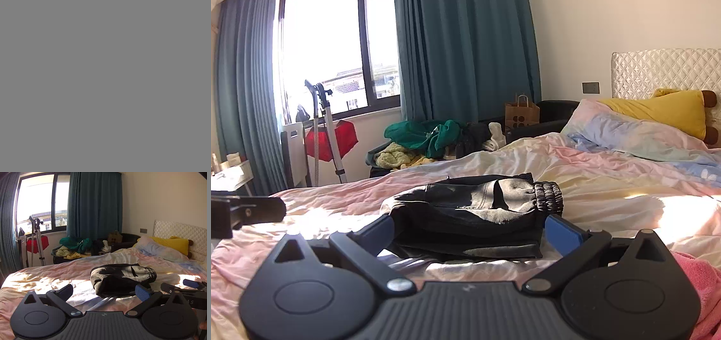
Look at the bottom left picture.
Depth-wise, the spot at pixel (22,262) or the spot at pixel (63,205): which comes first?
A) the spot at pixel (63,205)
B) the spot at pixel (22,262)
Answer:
B)
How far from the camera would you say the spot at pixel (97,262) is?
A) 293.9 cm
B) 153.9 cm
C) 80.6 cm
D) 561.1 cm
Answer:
C)
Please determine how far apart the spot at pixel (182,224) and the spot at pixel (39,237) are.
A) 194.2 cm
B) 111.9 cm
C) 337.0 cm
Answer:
A)
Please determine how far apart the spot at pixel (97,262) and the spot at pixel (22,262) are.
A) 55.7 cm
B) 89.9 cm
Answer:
B)
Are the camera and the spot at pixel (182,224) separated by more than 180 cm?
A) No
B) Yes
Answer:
A)
